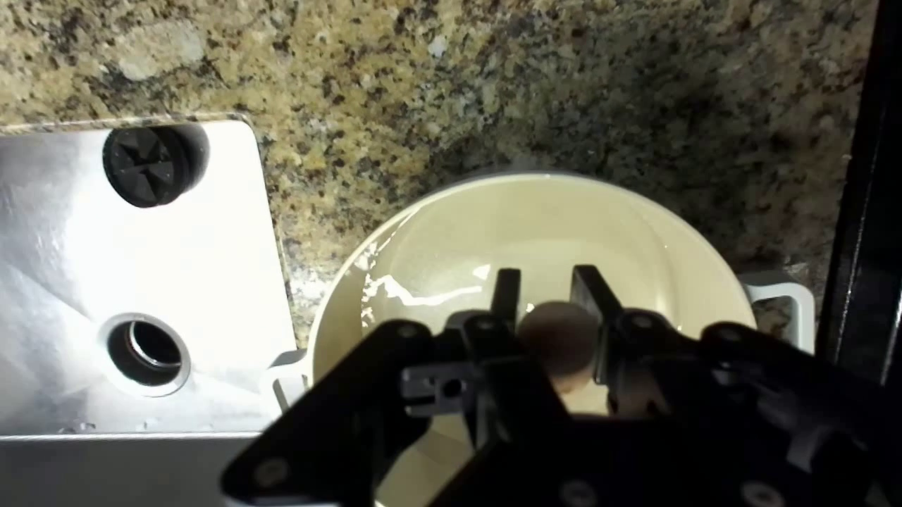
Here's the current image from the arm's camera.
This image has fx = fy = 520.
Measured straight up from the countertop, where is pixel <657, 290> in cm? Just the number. 2.0
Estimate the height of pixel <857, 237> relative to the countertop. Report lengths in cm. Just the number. 1.6
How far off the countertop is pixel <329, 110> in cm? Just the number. 0.0
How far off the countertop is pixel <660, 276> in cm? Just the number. 2.2
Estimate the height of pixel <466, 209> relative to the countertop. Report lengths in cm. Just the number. 1.6
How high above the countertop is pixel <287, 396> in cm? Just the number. 9.6
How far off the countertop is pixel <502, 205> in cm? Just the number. 1.6
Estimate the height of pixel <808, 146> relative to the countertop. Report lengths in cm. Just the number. 0.0
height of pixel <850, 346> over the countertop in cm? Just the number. 2.8
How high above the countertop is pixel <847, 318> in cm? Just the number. 1.9
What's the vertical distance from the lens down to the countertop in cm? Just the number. 35.1
